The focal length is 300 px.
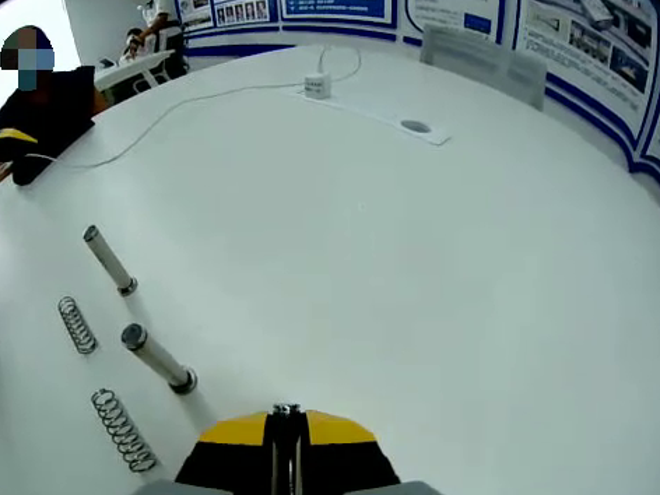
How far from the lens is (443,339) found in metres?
0.16

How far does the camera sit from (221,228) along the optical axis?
21.9cm

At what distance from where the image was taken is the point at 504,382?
0.463 ft

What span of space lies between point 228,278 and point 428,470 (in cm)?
16.7

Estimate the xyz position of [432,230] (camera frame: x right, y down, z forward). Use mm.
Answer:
(83, -15, 227)

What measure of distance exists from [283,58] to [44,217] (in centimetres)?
75.3

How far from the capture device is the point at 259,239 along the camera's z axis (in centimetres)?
21.1

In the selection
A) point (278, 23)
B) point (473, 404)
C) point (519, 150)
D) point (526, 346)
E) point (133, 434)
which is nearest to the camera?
point (133, 434)

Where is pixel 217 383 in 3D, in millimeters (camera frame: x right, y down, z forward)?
(-59, 72, 136)

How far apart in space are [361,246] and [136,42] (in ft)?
9.13

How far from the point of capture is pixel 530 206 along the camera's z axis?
0.27m

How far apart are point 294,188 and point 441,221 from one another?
13.0cm

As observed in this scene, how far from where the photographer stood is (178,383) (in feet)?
0.41

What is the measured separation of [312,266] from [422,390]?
105mm

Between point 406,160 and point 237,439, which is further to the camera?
point 406,160

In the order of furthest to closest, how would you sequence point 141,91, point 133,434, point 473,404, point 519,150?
point 141,91, point 519,150, point 473,404, point 133,434

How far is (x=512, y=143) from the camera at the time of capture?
15.23 inches

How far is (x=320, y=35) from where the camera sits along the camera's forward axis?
2115 millimetres

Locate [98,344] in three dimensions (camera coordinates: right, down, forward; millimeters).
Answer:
(-151, 62, 142)

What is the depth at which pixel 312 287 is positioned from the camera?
184 mm

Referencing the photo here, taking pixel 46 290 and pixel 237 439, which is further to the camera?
pixel 46 290

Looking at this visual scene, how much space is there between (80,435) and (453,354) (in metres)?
0.23

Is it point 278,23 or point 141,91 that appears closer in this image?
point 141,91
